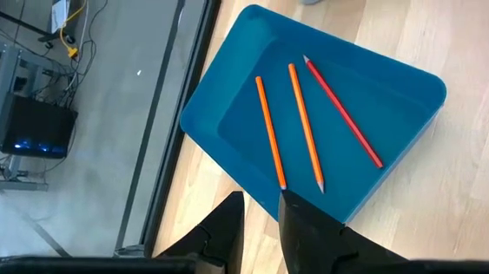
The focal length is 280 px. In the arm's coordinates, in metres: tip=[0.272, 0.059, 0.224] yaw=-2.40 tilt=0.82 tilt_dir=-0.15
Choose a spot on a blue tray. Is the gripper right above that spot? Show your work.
Blue tray: at (390, 94)
Where the gripper would land: (366, 222)
Error right in the picture ≈ 0.042 m
Error up in the picture ≈ 0.134 m
Picture right, in the arm's axes = (cos(yaw), sin(yaw)) = (cos(-2.40), sin(-2.40)) = (-0.737, -0.675)
Picture up, in the arm's axes = (-sin(yaw), cos(yaw)) = (0.675, -0.737)
Move = error right × picture right + error up × picture up = 0.042 × (-0.737, -0.675) + 0.134 × (0.675, -0.737) = (0.059, -0.127) m
Goal = tip + move = (0.272, 0.059) + (0.059, -0.127) = (0.331, -0.068) m
Distance to move = √(0.059² + (-0.127)²) = 0.140 m
Lined up (within 0.02 m)? 0.140 ≥ 0.02, so no
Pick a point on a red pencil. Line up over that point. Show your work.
Red pencil: at (311, 66)
Where the gripper would land: (366, 222)
Error right in the picture ≈ -0.040 m
Error up in the picture ≈ 0.196 m
Picture right, in the arm's axes = (cos(yaw), sin(yaw)) = (cos(-2.40), sin(-2.40)) = (-0.737, -0.675)
Picture up, in the arm's axes = (-sin(yaw), cos(yaw)) = (0.675, -0.737)
Move = error right × picture right + error up × picture up = -0.040 × (-0.737, -0.675) + 0.196 × (0.675, -0.737) = (0.162, -0.117) m
Goal = tip + move = (0.272, 0.059) + (0.162, -0.117) = (0.434, -0.058) m
Distance to move = √(0.162² + (-0.117)²) = 0.200 m
Already lined up (within 0.02 m)? 0.200 ≥ 0.02, so no
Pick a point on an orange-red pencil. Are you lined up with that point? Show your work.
Orange-red pencil: at (259, 79)
Where the gripper would land: (366, 222)
Error right in the picture ≈ -0.117 m
Error up in the picture ≈ 0.204 m
Picture right, in the arm's axes = (cos(yaw), sin(yaw)) = (cos(-2.40), sin(-2.40)) = (-0.737, -0.675)
Picture up, in the arm's axes = (-sin(yaw), cos(yaw)) = (0.675, -0.737)
Move = error right × picture right + error up × picture up = -0.117 × (-0.737, -0.675) + 0.204 × (0.675, -0.737) = (0.224, -0.071) m
Goal = tip + move = (0.272, 0.059) + (0.224, -0.071) = (0.496, -0.012) m
Distance to move = √(0.224² + (-0.071)²) = 0.235 m
Lined up (within 0.02 m)? 0.235 ≥ 0.02, so no
